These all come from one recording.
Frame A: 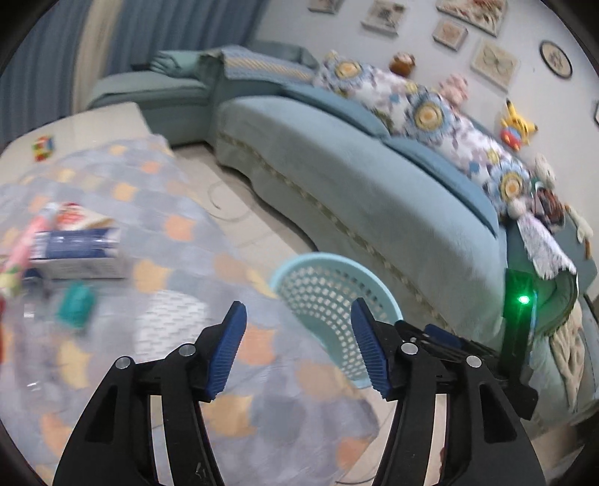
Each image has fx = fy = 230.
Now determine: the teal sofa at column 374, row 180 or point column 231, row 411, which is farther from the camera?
The teal sofa at column 374, row 180
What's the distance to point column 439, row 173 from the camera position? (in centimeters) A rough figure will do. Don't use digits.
Eighty-two centimetres
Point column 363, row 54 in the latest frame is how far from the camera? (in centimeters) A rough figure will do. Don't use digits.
One hundred eighteen centimetres
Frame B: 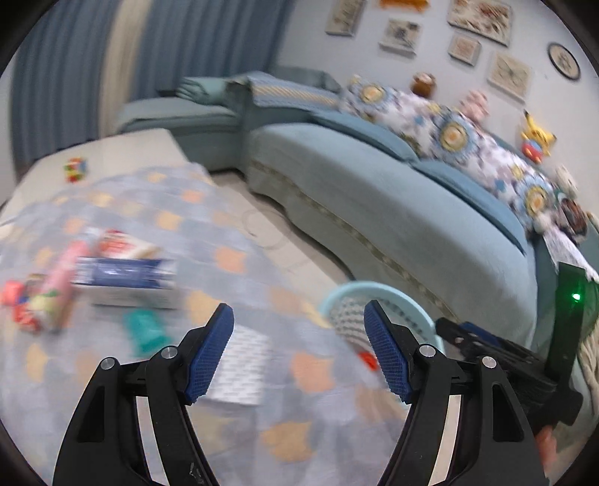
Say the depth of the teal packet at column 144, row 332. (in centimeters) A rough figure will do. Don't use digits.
Eighteen centimetres
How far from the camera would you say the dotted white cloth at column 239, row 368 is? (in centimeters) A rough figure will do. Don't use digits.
Twenty centimetres
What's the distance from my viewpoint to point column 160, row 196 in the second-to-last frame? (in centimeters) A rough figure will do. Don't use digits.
Thirty-three centimetres
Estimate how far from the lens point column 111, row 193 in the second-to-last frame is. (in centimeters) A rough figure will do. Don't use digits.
Twenty-nine centimetres
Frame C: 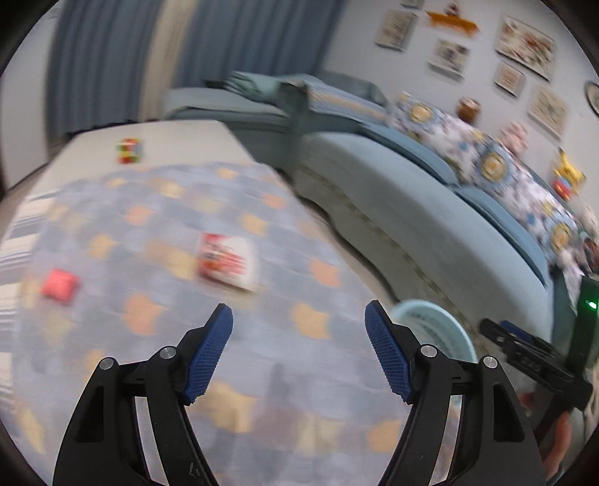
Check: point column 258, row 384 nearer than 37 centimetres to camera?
Yep
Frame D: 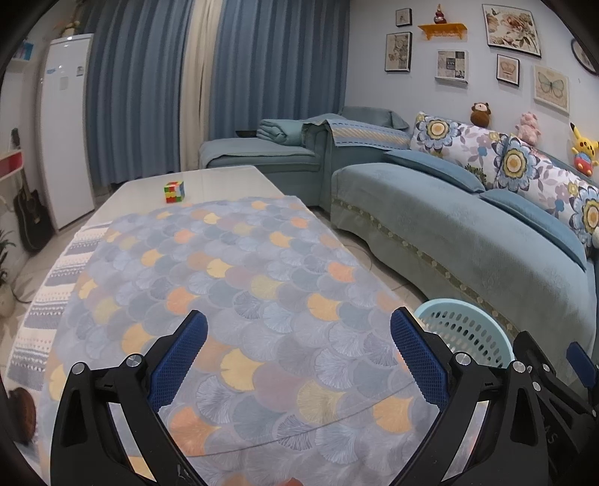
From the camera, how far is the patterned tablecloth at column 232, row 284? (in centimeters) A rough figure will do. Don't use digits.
Thirty-four centimetres
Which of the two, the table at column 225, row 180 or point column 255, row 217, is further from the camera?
The table at column 225, row 180
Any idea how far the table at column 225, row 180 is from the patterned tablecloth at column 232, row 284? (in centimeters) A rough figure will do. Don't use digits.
Sixty-six centimetres
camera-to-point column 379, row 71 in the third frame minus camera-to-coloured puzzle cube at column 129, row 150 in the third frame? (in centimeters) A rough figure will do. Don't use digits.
One hundred six centimetres
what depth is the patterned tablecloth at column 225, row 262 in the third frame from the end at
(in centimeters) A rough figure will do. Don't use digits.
Thirty-two centimetres
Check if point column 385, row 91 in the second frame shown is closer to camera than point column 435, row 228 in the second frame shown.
Nope
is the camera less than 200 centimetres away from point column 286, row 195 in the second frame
Yep
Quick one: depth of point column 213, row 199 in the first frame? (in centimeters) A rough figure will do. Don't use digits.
Ninety-eight centimetres
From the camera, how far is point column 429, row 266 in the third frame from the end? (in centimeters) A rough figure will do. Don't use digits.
Sixty-six centimetres
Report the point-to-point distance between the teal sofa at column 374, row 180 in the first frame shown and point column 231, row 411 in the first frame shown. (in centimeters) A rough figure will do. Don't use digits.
Sixty-nine centimetres
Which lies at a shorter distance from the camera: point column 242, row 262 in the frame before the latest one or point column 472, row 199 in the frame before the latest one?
Point column 242, row 262 in the frame before the latest one
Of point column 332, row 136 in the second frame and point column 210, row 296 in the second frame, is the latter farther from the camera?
Nope
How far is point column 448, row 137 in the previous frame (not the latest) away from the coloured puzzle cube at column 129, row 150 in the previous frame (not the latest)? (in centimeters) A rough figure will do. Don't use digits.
One hundred forty-eight centimetres
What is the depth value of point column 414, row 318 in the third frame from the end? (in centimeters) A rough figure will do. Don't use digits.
Forty-four centimetres
